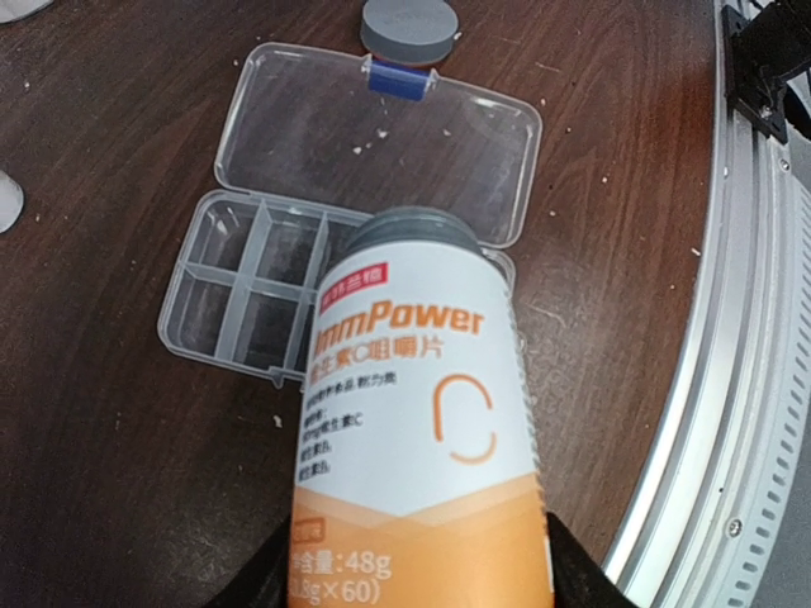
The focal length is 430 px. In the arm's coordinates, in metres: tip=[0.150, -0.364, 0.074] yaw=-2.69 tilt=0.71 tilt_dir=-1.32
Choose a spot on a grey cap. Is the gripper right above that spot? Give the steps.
Grey cap: pixel (407, 32)
Going straight down, the gripper lands at: (421, 538)
Error right in the image ≈ -0.001 m
Error up in the image ≈ 0.214 m
Image right, in the arm's axes = (cos(yaw), sin(yaw)) = (cos(-2.69), sin(-2.69)) = (-0.900, -0.436)
Image up, in the arm's axes = (-sin(yaw), cos(yaw)) = (0.436, -0.900)
Move = error right × image right + error up × image up = -0.001 × (-0.900, -0.436) + 0.214 × (0.436, -0.900) = (0.094, -0.192) m
Goal = tip + move = (0.150, -0.364) + (0.094, -0.192) = (0.244, -0.556) m
Distance to move = √(0.094² + (-0.192)²) = 0.214 m
Lined up (within 0.02 m)? 0.214 ≥ 0.02, so no
